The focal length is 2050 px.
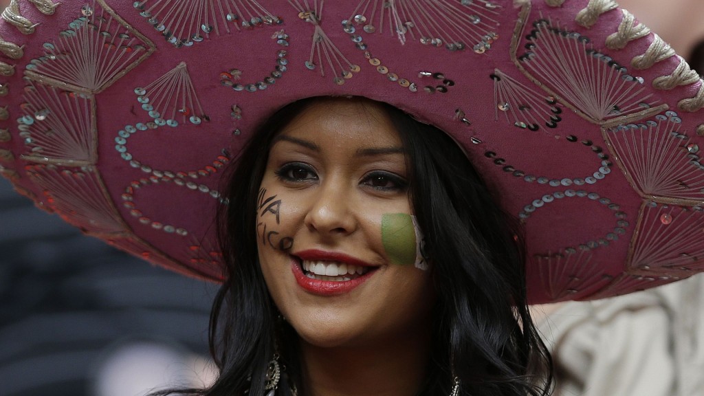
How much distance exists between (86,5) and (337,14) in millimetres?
584

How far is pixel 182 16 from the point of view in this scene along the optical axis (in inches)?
179

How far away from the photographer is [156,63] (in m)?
4.82

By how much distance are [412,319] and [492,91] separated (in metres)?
0.84

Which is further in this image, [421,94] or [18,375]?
[18,375]

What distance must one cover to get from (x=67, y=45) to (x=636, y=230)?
1505 mm

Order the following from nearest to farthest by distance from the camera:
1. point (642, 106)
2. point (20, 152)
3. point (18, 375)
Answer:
point (642, 106) < point (20, 152) < point (18, 375)

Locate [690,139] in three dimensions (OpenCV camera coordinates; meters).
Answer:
(0.74, -0.13, 4.45)

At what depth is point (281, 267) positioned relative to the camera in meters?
5.06

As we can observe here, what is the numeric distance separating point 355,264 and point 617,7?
1.10 metres

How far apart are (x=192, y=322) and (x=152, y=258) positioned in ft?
12.1

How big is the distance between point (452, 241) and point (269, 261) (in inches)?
18.9

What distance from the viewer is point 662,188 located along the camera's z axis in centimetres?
481

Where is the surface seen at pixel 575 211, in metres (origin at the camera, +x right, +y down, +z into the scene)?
(0.57, 0.03, 5.19)

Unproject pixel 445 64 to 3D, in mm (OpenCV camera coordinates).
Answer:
(205, -293, 4516)

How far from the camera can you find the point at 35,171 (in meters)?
5.50

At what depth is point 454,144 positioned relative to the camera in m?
5.02

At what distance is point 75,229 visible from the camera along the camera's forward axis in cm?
977

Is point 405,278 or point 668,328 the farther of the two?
point 668,328

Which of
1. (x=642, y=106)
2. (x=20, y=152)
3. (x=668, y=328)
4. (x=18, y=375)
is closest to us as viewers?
(x=642, y=106)

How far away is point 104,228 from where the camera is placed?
235 inches

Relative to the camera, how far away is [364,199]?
4.91 m

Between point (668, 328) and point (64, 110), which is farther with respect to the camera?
point (668, 328)
